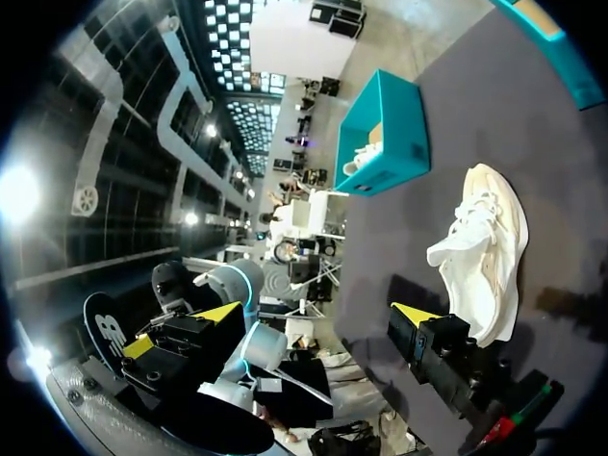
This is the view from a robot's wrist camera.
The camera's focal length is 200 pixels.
- The point at (320, 344) further away than the point at (200, 233)?
= Nope
- The point at (233, 246) further away than the shoe at (482, 241)?
= Yep
- The point at (396, 291) further away than the point at (185, 238)?
= Nope
- The point at (274, 306) further away than the point at (272, 148)?
= Nope
- Let me check the distance from the point at (320, 344) to the shoe at (482, 241). Answer in meters. Number only.
= 4.07
- how far apart the point at (185, 238) and the point at (200, 233)
Answer in meters. Number only.
= 0.62
